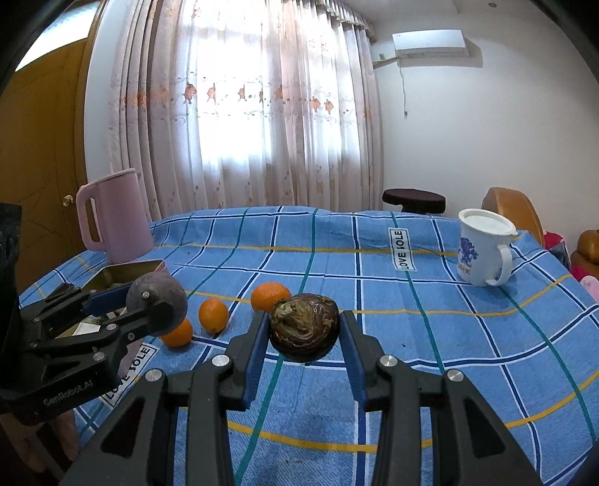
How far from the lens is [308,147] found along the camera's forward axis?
1558 mm

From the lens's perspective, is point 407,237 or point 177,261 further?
point 177,261

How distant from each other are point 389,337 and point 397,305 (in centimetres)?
5.9

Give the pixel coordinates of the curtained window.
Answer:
[262,112]

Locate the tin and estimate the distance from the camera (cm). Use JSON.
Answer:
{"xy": [127, 270], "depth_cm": 31.6}

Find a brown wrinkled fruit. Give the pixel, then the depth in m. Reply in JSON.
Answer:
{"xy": [304, 327], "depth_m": 0.109}

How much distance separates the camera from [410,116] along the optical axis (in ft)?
6.251

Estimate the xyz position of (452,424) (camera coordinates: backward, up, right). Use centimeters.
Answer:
(-4.3, -5.0, 4.5)

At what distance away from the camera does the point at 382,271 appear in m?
0.338

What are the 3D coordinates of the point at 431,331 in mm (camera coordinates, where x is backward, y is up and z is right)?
(-209, -79, 138)

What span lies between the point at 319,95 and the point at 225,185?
1065 millimetres

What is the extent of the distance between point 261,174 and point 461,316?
4.513ft

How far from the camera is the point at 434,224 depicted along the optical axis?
0.374m

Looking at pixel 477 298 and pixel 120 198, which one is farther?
pixel 120 198

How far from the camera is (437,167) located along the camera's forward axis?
193.9cm

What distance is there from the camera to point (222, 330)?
23.8 centimetres

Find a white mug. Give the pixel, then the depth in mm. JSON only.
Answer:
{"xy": [483, 252], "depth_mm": 249}

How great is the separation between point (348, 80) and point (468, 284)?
217.1cm

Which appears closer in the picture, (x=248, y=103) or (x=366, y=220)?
(x=366, y=220)

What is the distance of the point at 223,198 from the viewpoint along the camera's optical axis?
4.152ft

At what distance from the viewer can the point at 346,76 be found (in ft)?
5.289
